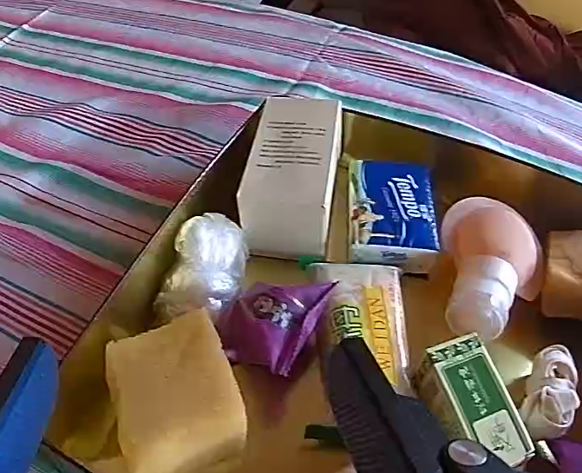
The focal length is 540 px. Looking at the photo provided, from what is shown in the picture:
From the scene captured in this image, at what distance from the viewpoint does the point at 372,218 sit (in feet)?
1.011

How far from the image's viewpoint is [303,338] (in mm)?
259

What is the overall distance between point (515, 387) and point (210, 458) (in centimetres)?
17.4

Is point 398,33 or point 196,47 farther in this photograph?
point 398,33

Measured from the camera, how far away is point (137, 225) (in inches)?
13.26

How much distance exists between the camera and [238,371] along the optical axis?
27.3 centimetres

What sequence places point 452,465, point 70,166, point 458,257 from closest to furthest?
1. point 452,465
2. point 458,257
3. point 70,166

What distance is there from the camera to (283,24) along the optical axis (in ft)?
1.751

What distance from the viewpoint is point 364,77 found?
1.561 ft

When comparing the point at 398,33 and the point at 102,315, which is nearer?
the point at 102,315

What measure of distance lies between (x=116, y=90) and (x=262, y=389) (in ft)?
0.993

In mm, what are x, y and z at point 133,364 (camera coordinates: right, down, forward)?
(-70, 59, 228)

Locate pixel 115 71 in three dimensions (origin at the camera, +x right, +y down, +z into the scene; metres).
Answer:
(-0.160, -0.154, 0.460)

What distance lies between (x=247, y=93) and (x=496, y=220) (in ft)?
0.791

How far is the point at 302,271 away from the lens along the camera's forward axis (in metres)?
0.320

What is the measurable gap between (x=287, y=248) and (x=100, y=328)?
123mm

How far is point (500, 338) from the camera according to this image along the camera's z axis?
0.988 feet

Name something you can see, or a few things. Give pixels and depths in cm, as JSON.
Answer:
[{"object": "yellow sponge", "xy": [174, 394], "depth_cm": 22.3}]
